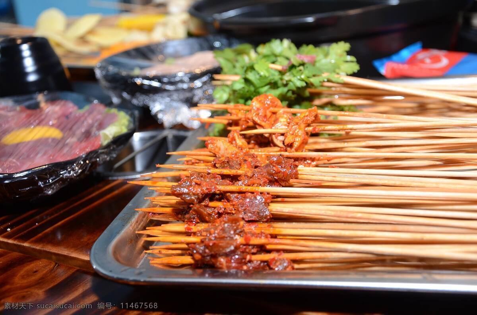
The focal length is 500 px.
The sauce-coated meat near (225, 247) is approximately 3.8 cm in width.
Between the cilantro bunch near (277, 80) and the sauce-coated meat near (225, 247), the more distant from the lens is the cilantro bunch.
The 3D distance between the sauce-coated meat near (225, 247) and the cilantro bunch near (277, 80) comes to 13.4 cm.
